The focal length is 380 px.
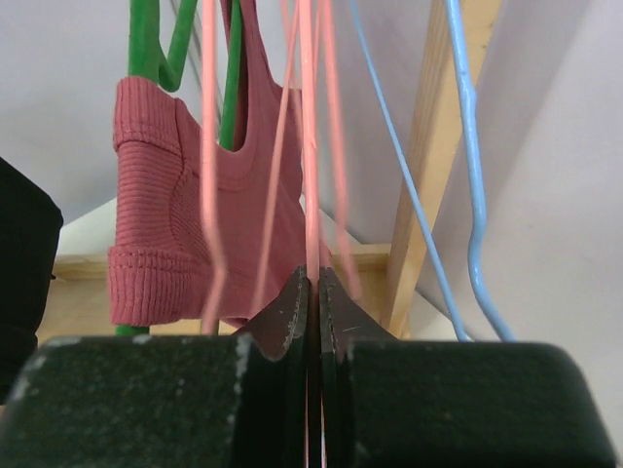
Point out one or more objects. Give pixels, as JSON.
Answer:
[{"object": "hanger", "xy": [311, 195]}]

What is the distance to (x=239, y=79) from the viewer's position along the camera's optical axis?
7.54 inches

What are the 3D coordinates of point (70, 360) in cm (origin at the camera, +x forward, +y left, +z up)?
(3.8, 2.5, -1.2)

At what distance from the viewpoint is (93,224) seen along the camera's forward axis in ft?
2.001

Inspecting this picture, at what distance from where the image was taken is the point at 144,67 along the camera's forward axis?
116mm

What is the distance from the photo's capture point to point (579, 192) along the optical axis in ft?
0.950

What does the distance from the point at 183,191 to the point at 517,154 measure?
282mm

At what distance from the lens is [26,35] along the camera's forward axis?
52.7cm

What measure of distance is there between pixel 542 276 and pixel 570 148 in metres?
0.147

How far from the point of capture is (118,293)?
10.1cm

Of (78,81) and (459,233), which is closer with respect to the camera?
(459,233)

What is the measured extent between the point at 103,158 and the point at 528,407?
2.676 ft

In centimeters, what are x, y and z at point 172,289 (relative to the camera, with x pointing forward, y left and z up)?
(11.4, 4.3, -1.6)

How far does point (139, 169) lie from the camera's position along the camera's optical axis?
0.107 m

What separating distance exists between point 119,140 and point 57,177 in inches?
27.69

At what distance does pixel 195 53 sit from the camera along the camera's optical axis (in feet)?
2.244

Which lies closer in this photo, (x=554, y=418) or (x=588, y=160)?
(x=554, y=418)

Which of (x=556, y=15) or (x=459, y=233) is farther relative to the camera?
(x=459, y=233)
